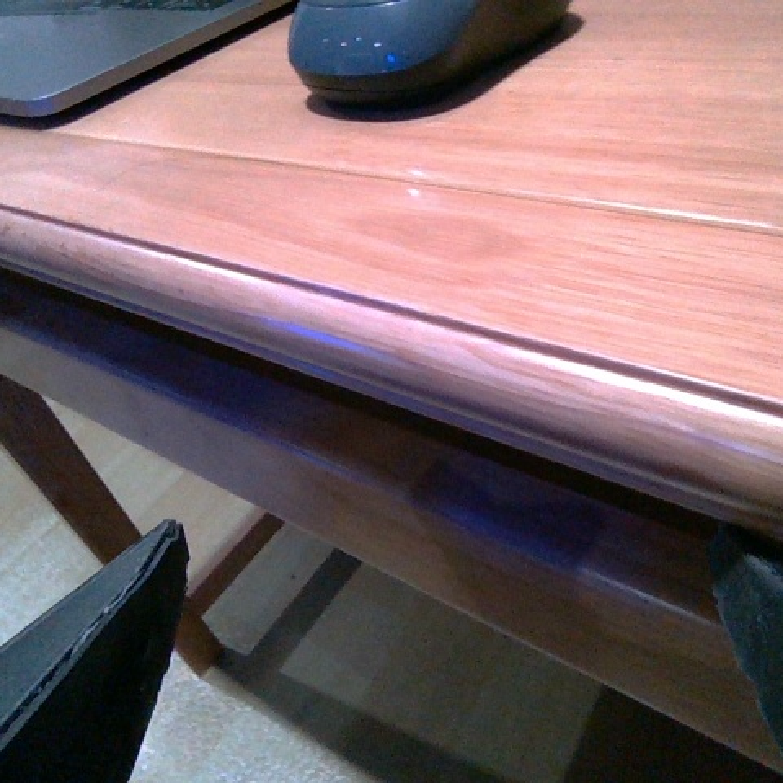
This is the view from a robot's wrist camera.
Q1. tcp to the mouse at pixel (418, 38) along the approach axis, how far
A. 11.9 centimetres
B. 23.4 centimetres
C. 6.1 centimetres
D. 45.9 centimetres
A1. A

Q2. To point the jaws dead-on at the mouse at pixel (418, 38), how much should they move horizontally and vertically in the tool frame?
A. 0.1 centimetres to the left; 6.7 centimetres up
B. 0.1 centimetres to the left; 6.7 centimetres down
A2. A

